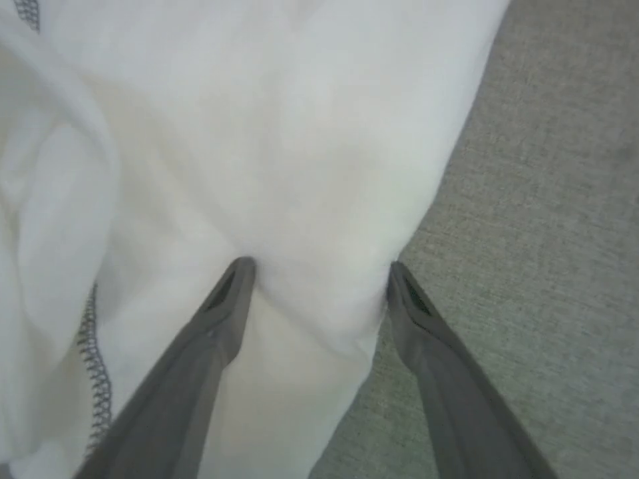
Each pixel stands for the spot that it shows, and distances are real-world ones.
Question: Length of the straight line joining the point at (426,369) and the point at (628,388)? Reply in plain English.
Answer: Best guess: 6.6 cm.

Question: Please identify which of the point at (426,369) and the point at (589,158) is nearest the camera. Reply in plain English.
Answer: That would be the point at (426,369).

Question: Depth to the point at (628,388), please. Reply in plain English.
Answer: Depth: 9.2 cm.

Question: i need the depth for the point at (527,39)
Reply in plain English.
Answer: Estimated at 10.7 cm.

